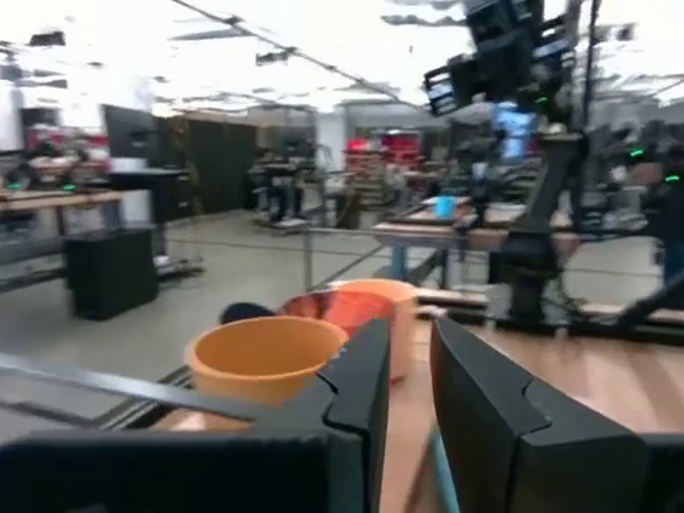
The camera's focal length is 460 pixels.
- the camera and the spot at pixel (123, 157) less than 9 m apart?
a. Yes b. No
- a
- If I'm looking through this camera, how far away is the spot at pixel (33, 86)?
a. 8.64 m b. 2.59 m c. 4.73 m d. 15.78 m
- c
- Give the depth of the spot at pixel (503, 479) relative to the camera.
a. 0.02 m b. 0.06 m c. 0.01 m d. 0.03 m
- b
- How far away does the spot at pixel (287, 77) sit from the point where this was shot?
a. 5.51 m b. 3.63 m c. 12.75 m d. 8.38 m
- a
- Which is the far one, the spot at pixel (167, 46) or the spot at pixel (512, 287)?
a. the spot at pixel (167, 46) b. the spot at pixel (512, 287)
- a
